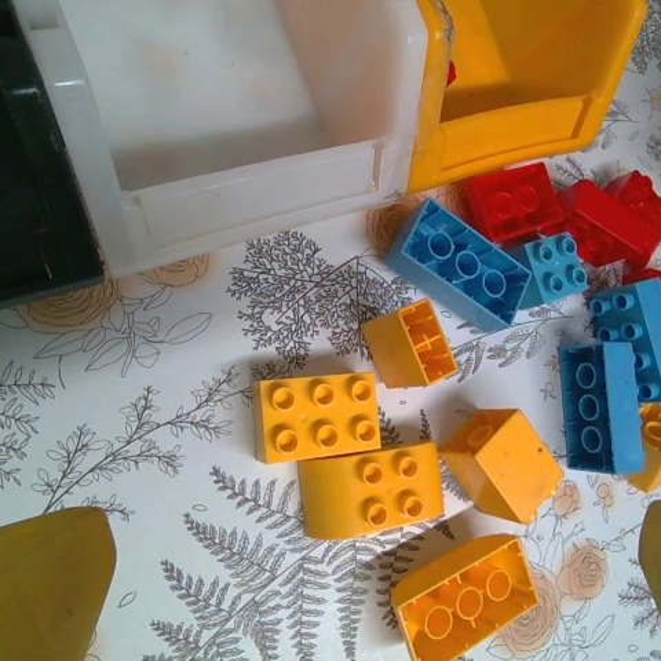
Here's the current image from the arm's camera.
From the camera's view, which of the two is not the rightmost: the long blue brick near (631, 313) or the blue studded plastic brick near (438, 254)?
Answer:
The blue studded plastic brick.
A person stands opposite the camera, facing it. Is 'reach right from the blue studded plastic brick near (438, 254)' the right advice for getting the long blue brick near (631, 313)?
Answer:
No.
